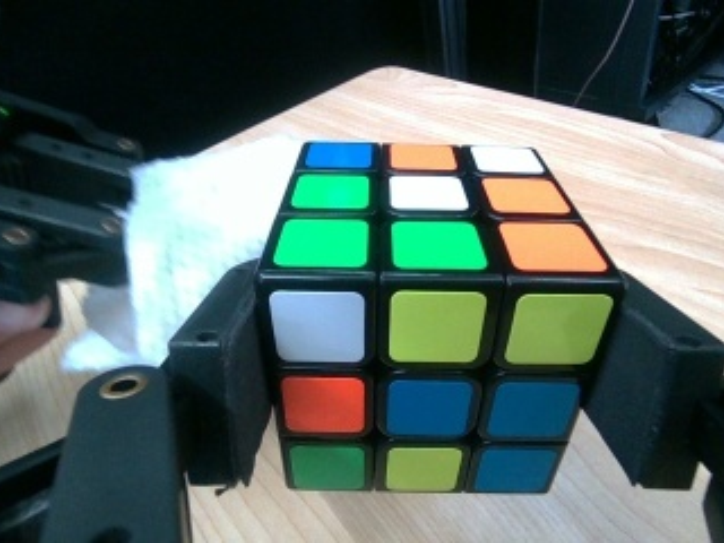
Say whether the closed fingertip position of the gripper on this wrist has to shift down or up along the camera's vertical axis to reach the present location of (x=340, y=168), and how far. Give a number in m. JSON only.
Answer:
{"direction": "up", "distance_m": 0.025}

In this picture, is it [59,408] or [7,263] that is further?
[59,408]

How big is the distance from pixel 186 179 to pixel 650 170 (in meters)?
0.297

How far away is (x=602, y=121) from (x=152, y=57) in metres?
0.549

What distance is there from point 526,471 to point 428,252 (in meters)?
0.049

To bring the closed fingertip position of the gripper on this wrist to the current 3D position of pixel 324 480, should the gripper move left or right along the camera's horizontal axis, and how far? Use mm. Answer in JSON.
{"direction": "left", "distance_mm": 18}

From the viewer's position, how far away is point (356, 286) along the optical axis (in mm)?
67

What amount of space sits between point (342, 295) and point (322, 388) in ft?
0.061

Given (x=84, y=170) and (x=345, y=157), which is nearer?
(x=345, y=157)

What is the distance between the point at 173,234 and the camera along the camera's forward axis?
0.446 feet

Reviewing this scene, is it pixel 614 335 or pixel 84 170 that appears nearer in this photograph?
pixel 614 335

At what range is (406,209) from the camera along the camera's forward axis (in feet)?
0.259

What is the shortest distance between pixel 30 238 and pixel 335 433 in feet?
0.332

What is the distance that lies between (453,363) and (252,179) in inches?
3.87

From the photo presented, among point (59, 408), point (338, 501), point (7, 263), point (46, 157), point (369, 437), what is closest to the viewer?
point (369, 437)

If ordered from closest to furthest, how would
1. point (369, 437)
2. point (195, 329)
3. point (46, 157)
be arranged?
point (195, 329)
point (369, 437)
point (46, 157)

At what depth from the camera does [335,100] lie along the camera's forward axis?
507 millimetres

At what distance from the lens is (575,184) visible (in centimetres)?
32.1

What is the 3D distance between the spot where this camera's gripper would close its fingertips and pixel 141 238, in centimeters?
7.5

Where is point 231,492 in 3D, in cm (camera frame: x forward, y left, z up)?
(20.5, 5.4, -9.2)

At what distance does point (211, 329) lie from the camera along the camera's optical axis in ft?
0.205

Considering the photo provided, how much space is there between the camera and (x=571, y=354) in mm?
73

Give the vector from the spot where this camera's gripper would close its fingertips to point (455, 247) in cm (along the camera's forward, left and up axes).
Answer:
(-4.1, -0.2, 1.0)

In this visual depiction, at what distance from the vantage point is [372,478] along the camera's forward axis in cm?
9.2

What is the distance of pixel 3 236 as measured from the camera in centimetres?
12.7

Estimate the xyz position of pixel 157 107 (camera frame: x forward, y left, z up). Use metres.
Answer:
(0.662, 0.274, 0.220)

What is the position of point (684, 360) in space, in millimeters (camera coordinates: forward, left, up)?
(60, -40, -11)
